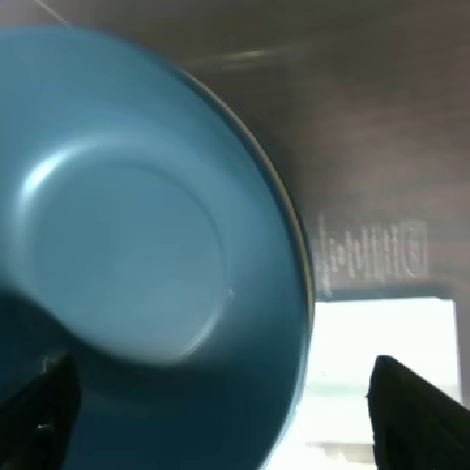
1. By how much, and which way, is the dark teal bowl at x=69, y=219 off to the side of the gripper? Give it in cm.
7.0 to the left
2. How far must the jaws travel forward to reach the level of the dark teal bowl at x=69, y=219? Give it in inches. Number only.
4.4
